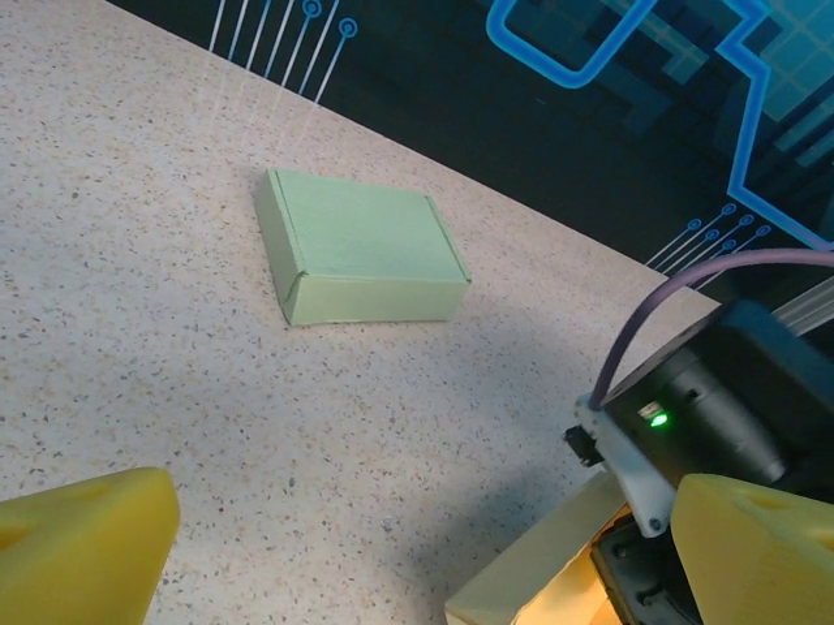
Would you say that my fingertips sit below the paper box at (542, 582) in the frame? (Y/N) N
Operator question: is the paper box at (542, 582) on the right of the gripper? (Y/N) Y
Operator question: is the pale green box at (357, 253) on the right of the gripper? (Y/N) N
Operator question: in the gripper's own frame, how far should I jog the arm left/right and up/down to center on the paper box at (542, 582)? 56 millimetres right, then 147 millimetres down
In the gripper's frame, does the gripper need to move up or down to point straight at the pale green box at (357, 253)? down
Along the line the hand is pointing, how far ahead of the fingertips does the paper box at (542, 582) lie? 86 millimetres
